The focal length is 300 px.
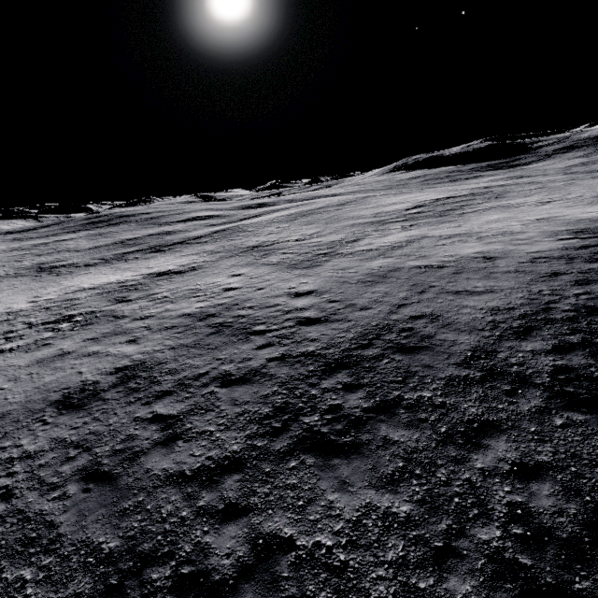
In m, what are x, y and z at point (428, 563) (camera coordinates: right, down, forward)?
(2.10, 4.31, 4.86)

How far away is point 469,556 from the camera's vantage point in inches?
191

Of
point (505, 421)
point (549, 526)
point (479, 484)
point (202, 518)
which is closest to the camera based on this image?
point (549, 526)

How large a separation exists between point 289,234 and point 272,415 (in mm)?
25795

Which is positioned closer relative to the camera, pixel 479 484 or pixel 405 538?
pixel 405 538

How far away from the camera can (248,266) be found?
2298 centimetres

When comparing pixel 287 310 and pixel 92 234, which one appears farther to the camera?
pixel 92 234

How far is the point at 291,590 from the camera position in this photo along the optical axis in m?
4.91

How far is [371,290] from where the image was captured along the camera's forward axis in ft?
45.5

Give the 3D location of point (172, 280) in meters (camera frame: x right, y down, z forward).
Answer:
(-10.36, -1.49, 24.47)

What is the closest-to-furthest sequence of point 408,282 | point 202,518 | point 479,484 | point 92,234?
point 479,484 < point 202,518 < point 408,282 < point 92,234

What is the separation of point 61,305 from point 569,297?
30.5 meters

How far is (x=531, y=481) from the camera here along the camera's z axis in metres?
5.59

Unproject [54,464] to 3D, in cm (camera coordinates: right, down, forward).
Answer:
(-659, 447, 806)

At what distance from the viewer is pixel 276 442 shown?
24.4 ft

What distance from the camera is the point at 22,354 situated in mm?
15039

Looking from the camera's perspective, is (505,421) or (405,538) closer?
(405,538)

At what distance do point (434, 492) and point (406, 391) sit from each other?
262cm

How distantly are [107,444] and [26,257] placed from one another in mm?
58507

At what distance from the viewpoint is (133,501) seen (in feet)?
22.1

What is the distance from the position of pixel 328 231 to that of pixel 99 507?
2643 centimetres

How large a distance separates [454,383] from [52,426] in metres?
12.1

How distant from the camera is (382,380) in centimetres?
855
